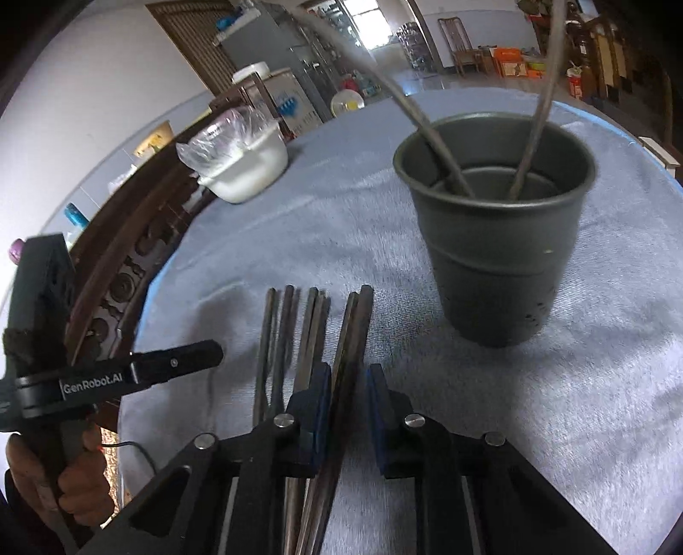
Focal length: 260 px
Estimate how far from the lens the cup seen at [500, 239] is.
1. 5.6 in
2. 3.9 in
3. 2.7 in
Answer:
3
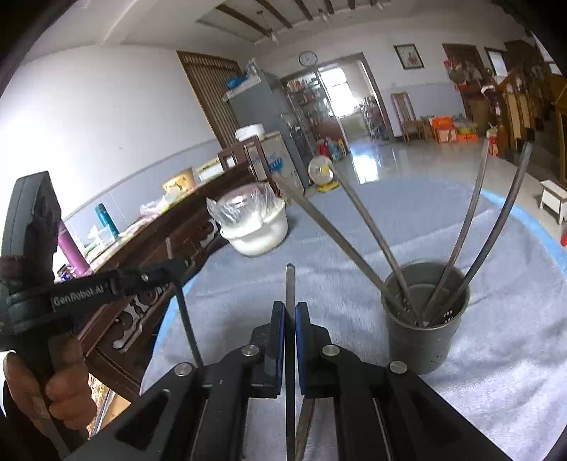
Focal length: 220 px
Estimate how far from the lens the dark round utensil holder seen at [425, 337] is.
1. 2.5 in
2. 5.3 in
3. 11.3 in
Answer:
2
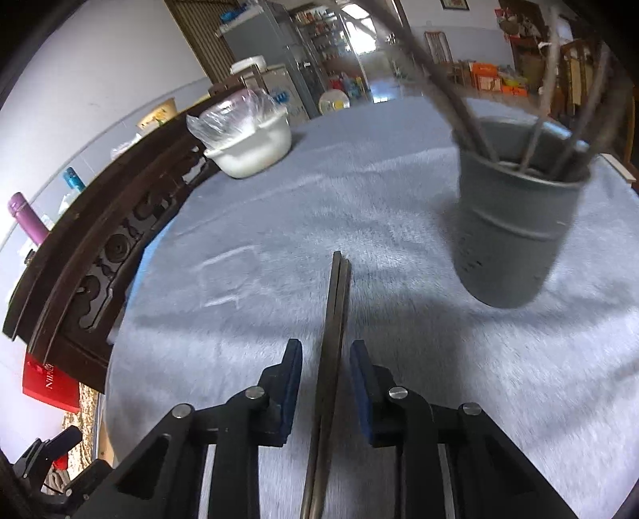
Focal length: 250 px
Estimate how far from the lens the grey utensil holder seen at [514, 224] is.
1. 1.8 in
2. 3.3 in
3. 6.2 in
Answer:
2
